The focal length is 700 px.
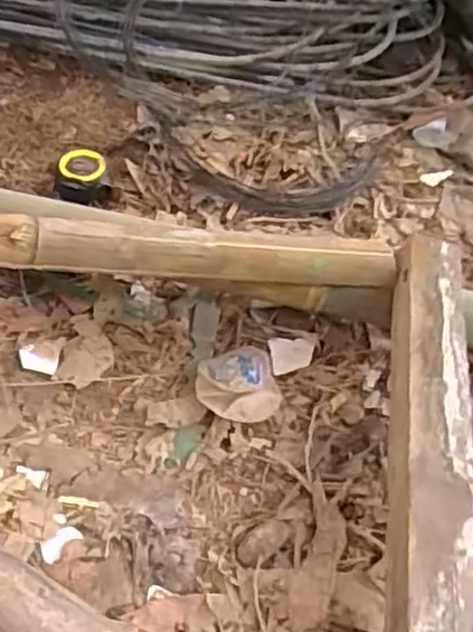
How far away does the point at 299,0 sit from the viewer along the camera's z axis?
1038 millimetres

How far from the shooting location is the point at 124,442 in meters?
0.659

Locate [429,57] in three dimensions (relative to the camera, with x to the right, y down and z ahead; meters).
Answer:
(0.297, -0.405, 1.148)

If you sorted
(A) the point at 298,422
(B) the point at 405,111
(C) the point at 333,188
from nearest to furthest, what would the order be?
(A) the point at 298,422 → (C) the point at 333,188 → (B) the point at 405,111

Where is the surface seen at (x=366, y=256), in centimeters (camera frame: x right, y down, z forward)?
(12.6, -5.9, 72.5)

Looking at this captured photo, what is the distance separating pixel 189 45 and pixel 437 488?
754 millimetres

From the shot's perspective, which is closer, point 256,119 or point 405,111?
point 256,119

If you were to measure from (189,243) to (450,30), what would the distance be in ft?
2.573

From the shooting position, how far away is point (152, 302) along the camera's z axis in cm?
78.6

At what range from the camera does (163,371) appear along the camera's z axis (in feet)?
2.380

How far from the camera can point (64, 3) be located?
100.9 centimetres

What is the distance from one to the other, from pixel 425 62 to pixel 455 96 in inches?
2.89

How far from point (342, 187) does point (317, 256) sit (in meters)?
0.268

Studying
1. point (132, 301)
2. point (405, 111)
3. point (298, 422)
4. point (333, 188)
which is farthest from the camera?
point (405, 111)

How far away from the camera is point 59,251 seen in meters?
0.629

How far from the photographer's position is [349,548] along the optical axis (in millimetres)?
622

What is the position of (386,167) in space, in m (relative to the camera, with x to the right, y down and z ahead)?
(0.205, -0.208, 1.020)

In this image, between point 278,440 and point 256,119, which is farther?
point 256,119

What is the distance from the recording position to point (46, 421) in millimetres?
661

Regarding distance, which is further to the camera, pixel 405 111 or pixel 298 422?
pixel 405 111

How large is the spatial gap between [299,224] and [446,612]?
0.514 metres

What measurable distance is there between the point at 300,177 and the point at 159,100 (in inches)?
8.51

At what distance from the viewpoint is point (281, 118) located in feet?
3.362
